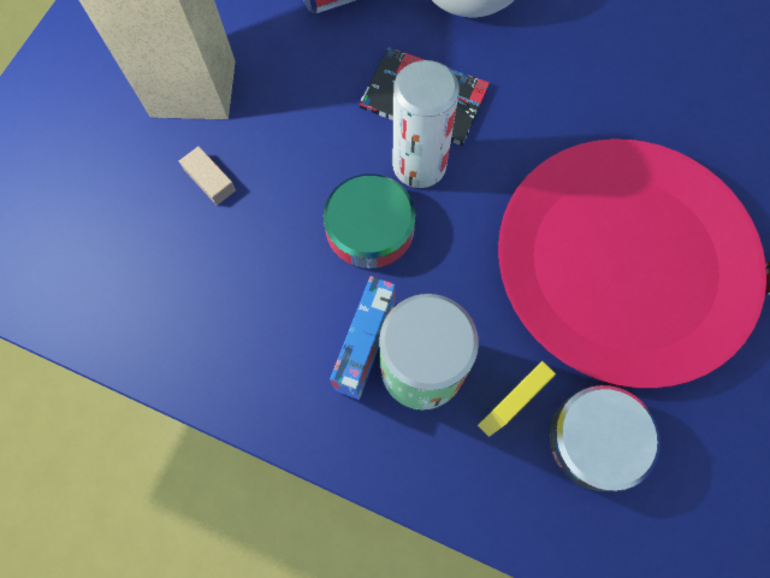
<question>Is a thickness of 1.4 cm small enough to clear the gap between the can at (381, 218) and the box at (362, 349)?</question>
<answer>yep</answer>
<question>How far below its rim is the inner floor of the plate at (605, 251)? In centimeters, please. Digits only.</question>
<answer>1.5</answer>
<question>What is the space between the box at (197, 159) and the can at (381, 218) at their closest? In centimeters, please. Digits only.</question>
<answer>9.6</answer>
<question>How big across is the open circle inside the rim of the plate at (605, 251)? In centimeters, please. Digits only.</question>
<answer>24.2</answer>
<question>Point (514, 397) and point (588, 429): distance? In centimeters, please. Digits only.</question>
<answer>9.4</answer>
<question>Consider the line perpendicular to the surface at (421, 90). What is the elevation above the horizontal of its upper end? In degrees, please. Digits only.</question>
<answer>90</answer>
